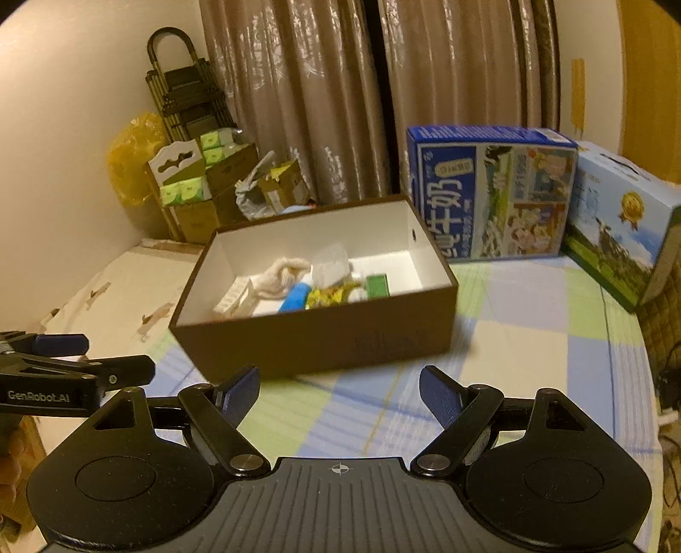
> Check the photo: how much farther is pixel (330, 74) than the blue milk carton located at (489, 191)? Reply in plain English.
It's 899 mm farther away.
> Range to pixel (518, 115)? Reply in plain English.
About 1010 mm from the camera.
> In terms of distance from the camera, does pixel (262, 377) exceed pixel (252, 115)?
No
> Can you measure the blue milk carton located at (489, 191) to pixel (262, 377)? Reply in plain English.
approx 430 mm
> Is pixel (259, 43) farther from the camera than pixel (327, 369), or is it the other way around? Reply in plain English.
Pixel (259, 43) is the farther one.
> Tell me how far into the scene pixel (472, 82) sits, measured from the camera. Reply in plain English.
I'd say 1075 mm.
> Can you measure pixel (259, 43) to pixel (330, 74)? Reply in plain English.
The distance is about 472 mm.
